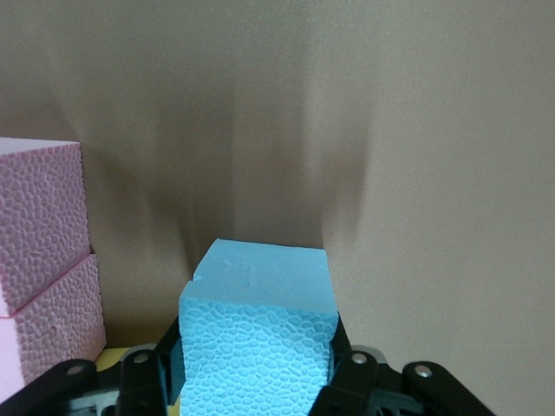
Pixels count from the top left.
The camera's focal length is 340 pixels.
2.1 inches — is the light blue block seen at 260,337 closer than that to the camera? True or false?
False.

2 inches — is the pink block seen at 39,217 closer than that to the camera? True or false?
False.

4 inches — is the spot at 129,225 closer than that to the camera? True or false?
False.

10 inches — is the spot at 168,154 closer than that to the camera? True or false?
True.

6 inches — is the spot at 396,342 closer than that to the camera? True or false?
False.

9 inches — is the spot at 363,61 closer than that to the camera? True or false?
True.

